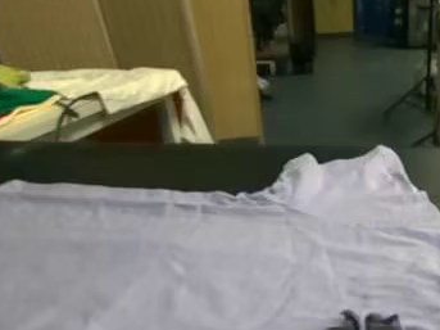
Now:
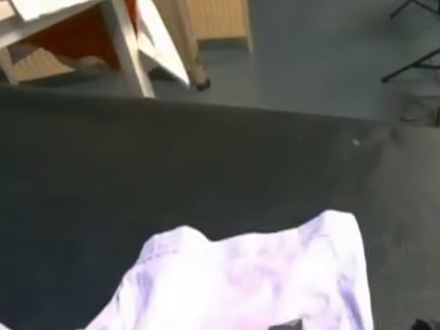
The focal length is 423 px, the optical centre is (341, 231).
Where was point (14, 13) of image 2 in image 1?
[102, 109]
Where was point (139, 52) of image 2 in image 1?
[182, 139]
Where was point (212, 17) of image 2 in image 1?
[230, 121]
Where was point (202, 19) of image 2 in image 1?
[222, 126]
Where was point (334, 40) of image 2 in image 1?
[335, 136]
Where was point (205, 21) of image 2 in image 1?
[225, 127]
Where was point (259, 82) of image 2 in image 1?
hidden
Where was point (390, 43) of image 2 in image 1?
[385, 135]
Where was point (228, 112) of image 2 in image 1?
[277, 147]
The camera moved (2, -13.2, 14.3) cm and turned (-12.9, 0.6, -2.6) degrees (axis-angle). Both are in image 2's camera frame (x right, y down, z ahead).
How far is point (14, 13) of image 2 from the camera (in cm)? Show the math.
Match in image 1: (102, 109)
Lens distortion: small
Without the rotation = (102, 109) rotated by (12.9, -0.6, 2.6) degrees = (80, -17)
Shift in x = 80 - 14 = 66 px
Pixels from centre = 80 - 341 = -261 px
Depth = (focal length * move right - pixels from centre * move ahead) / shift = (423 * 2 - (-261) * 14.3) / 66 = (846 - (-3732.3)) / 66 = 4578.3 / 66 = 69.4 cm
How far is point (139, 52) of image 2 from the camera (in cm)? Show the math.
Match in image 1: (182, 139)
Lens distortion: small
Without the rotation = (182, 139) rotated by (12.9, -0.6, 2.6) degrees = (171, 23)
Shift in x = 171 - 139 = 32 px
Pixels from centre = 171 - 341 = -170 px
Depth = (focal length * move right - pixels from centre * move ahead) / shift = (423 * 2 - (-170) * 14.3) / 32 = (846 - (-2431)) / 32 = 3277 / 32 = 102.4 cm
